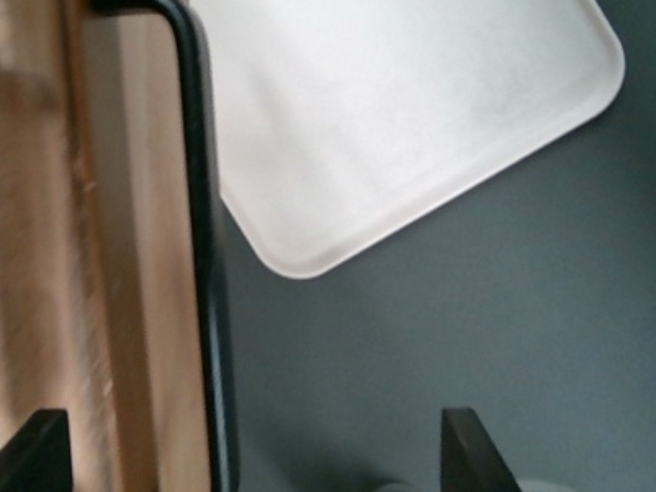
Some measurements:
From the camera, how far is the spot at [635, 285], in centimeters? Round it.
43
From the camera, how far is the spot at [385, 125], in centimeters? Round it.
42
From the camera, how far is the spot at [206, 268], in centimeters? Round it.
17
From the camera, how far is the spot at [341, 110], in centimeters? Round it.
42
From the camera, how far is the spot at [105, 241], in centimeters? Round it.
17
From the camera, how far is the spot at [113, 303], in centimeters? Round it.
18
